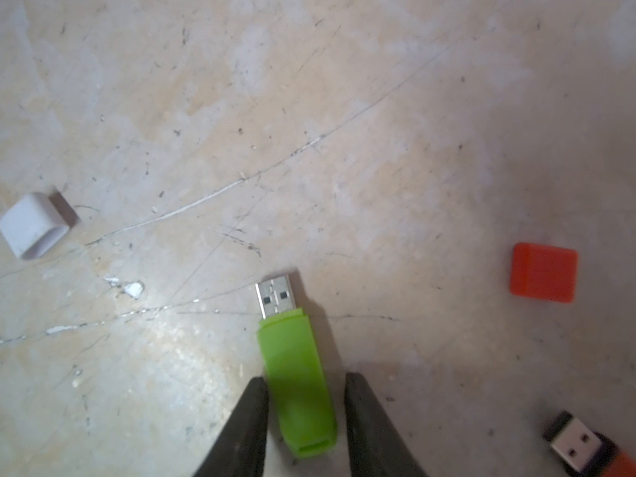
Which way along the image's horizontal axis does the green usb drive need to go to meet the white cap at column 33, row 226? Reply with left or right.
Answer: left
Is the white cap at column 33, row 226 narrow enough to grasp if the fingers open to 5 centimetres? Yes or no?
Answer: yes
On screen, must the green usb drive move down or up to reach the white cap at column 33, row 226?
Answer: up
